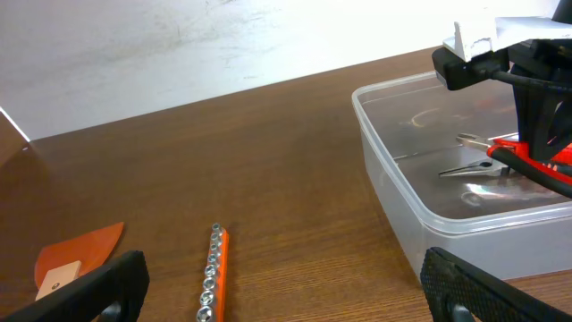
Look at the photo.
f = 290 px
<question>If I flick the pliers at [549, 173] sideways toward whichever left-or-right border of the image is farthest, does it go left or right?
A: left B: right</question>
<answer>A</answer>
<question>Does dragging the container at [497, 219] rightward take it away from the middle of the image?
A: no B: yes</question>
<answer>B</answer>
